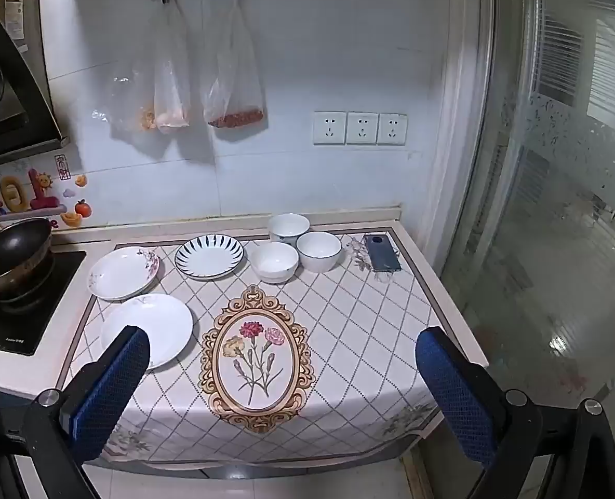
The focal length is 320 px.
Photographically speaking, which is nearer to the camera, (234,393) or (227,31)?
(234,393)

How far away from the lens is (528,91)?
0.51 metres

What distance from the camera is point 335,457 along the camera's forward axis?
67.8 cm

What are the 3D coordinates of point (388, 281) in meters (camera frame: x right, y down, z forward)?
(0.200, 0.079, 0.777)

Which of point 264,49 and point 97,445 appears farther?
point 264,49

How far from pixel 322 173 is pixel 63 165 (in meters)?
0.77

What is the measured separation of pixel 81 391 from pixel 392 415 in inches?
25.12

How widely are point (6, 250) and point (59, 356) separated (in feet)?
1.49

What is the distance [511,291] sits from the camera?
0.66 metres

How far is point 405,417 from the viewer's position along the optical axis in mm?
603

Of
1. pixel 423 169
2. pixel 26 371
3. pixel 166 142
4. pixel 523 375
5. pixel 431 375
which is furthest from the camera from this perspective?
pixel 423 169

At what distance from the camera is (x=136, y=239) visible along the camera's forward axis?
34.69 inches

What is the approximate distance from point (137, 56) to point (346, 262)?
721 millimetres

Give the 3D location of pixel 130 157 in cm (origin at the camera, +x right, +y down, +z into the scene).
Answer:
(-47.7, -24.9, 75.1)

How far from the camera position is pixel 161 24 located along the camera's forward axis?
53.1 cm

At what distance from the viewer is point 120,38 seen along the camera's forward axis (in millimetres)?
551

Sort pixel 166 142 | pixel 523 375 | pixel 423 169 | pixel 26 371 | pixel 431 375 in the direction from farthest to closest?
pixel 423 169 → pixel 166 142 → pixel 523 375 → pixel 26 371 → pixel 431 375

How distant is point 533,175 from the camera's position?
1.823 feet

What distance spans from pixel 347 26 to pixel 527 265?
2.299 ft

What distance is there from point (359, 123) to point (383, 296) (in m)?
0.45

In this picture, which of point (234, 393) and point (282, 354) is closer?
point (234, 393)

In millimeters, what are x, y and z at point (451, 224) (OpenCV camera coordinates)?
(414, -67, 853)

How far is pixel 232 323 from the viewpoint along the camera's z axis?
0.66 metres
